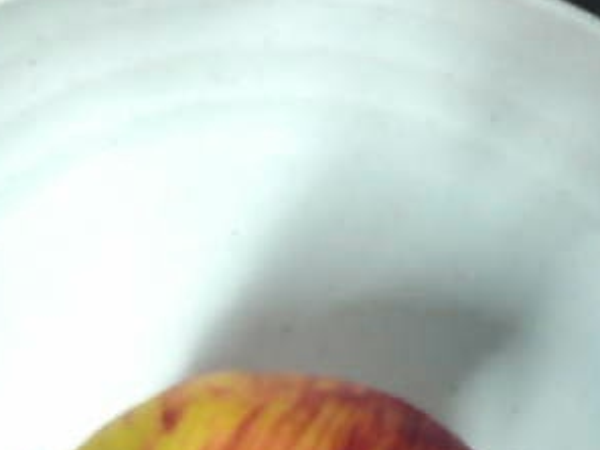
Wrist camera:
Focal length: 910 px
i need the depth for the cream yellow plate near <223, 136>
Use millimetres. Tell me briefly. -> Its depth is about 155 millimeters.
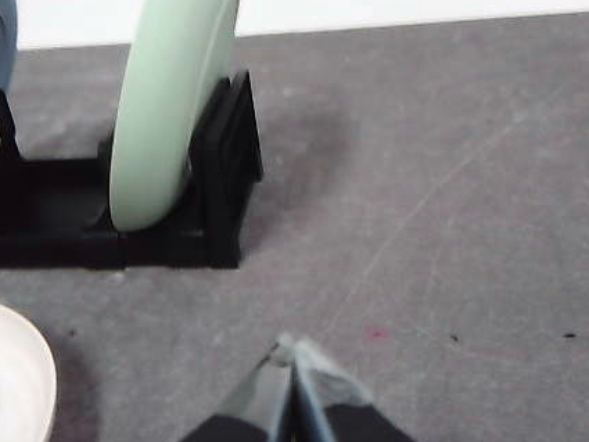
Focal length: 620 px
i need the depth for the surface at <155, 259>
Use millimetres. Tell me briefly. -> Its depth is about 373 millimeters.
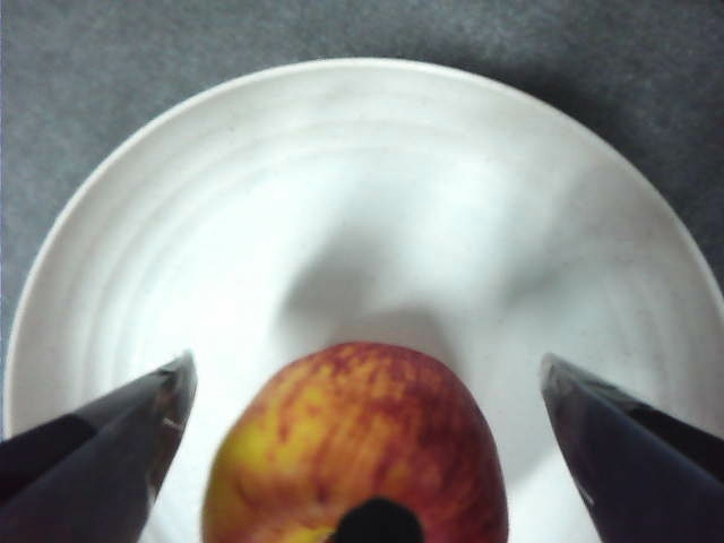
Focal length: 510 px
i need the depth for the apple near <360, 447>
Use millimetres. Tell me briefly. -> Its depth is about 97 millimeters.
